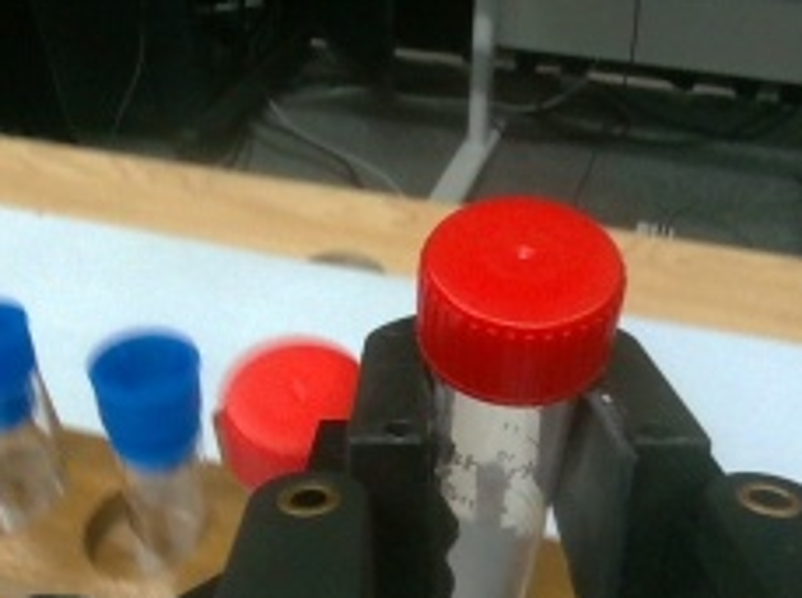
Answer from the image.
camera-nearest of the blue cap seen at x=145, y=365 and the red cap seen at x=506, y=299 - The red cap.
the red cap seen at x=506, y=299 distance from the blue cap seen at x=145, y=365 - 67 millimetres.
breadth of the blue cap seen at x=145, y=365 - 14 millimetres.
the blue cap seen at x=145, y=365 len - 21 millimetres.
